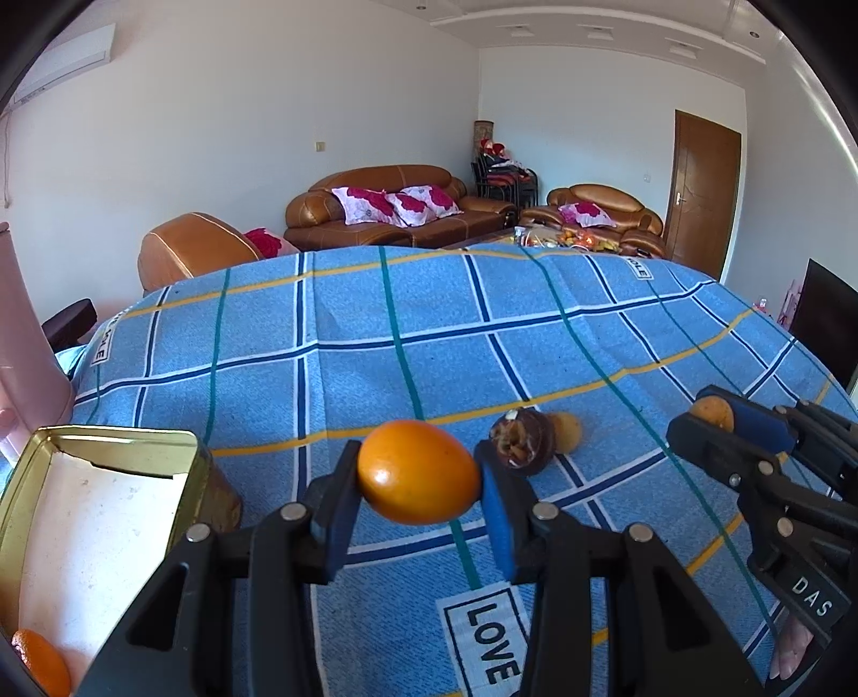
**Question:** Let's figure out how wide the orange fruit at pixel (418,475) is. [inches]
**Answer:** 1.5

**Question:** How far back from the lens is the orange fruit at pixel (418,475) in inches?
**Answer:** 3.6

